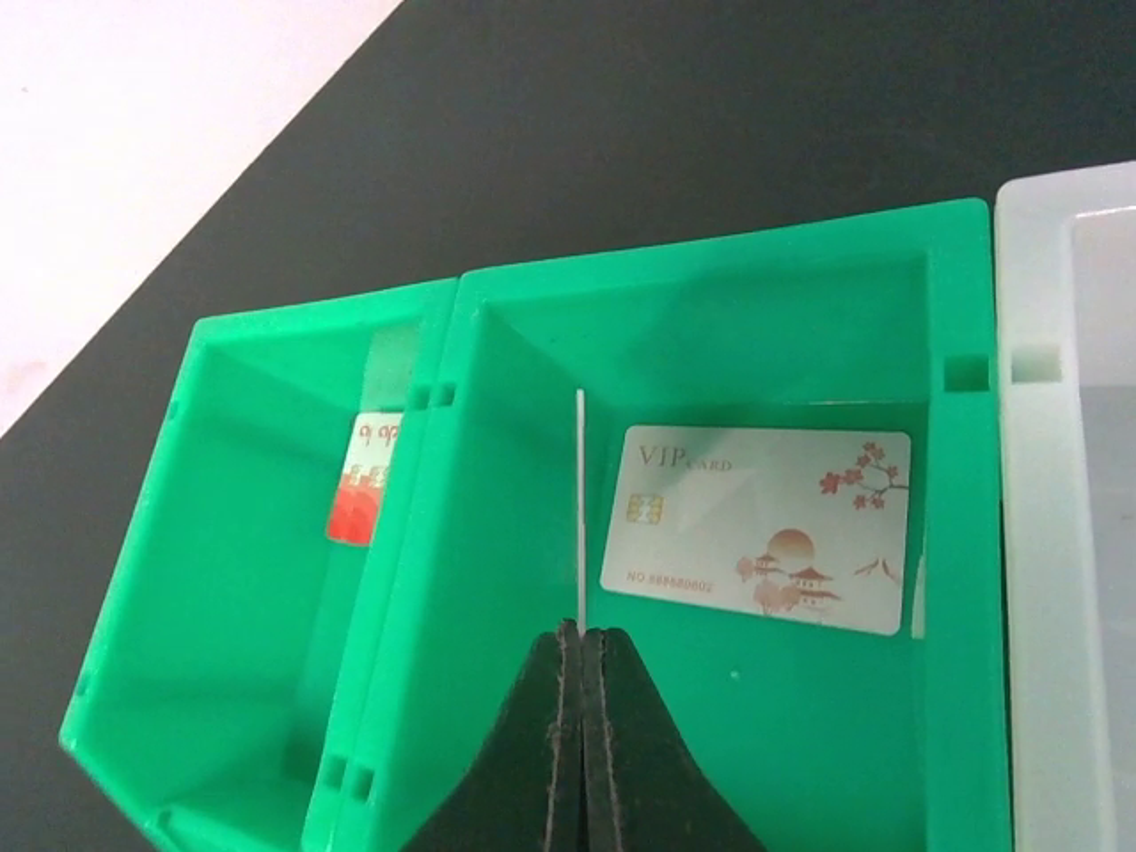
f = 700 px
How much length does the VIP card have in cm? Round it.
It's about 8 cm long.
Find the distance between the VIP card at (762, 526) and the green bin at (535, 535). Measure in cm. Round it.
Roughly 6 cm in a straight line.
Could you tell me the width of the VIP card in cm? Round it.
5 cm or so.
